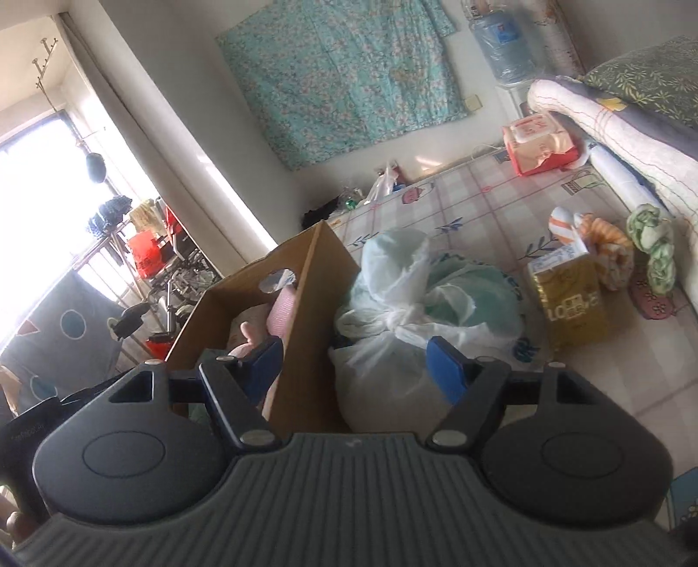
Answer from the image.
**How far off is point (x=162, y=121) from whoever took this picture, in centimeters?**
It's roughly 144.3cm from the lens.

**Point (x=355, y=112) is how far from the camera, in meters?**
Roughly 1.843m.

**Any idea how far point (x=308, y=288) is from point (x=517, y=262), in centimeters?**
I'd say 25.5cm.

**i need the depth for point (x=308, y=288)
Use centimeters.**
The camera is 37.2cm from point (x=308, y=288).

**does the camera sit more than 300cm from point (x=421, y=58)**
No.

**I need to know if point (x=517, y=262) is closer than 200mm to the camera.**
No.

